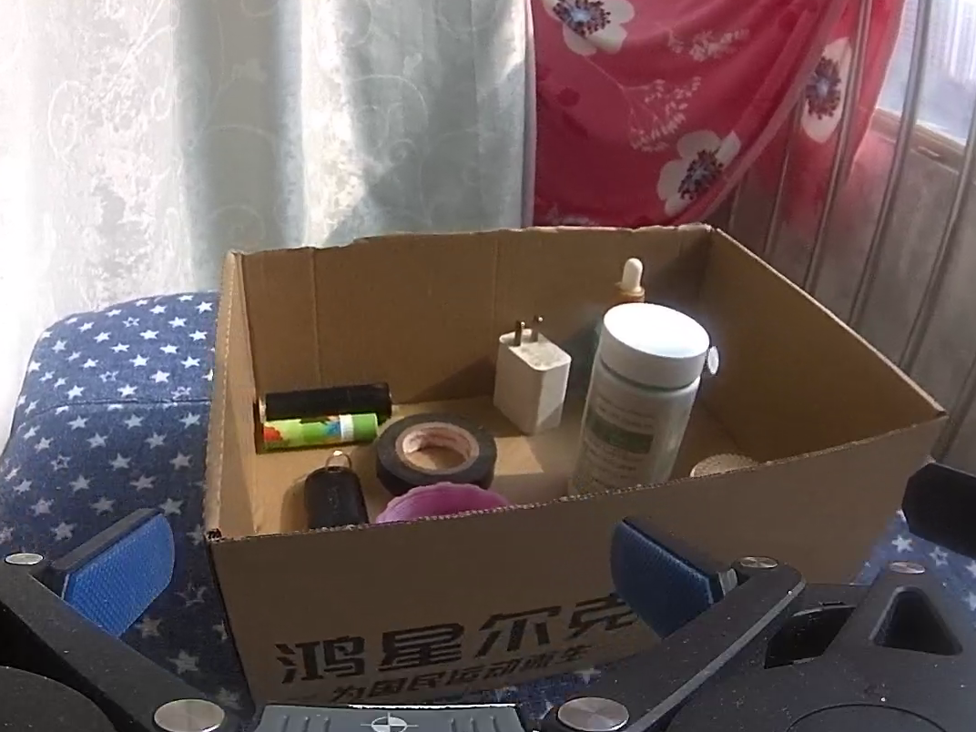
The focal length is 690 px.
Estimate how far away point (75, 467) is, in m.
0.365
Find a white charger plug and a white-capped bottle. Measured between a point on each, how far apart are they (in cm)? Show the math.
White charger plug: pixel (533, 369), depth: about 37.7 cm
White-capped bottle: pixel (650, 348), depth: about 28.1 cm
Gap across the image: about 3.4 cm
Depth gap = 37.7 - 28.1 = 9.6 cm
Distance = sqrt(gap across the image^2 + depth gap^2) = sqrt(3.4^2 + 9.6^2) = 10.2 cm
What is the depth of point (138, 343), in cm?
48.5
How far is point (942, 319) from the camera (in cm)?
86.8
